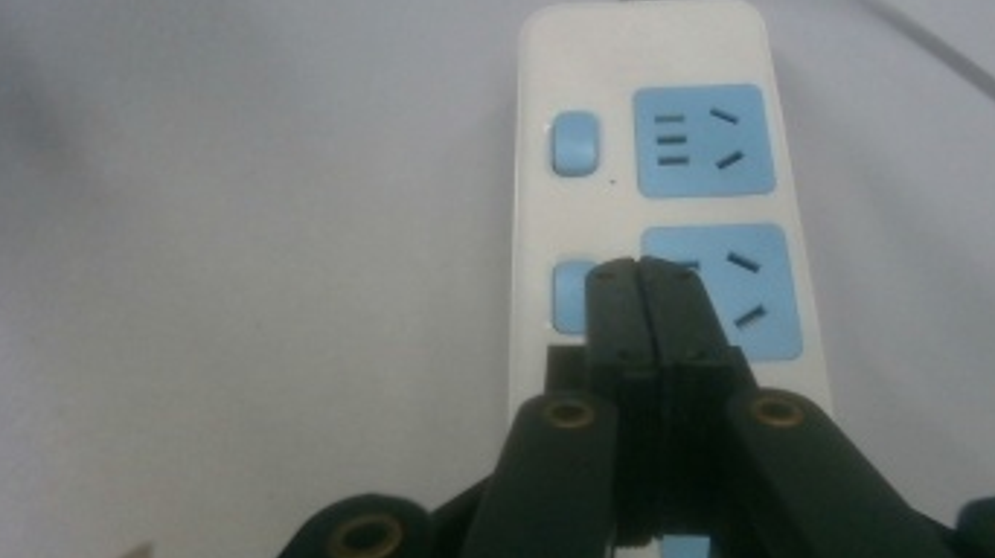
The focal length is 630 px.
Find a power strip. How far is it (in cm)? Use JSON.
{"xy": [653, 138], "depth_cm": 16.4}
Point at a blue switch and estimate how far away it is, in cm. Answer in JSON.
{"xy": [574, 126], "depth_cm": 16.5}
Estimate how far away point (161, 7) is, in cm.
22.9
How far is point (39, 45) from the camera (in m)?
0.22
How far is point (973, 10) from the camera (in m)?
0.21
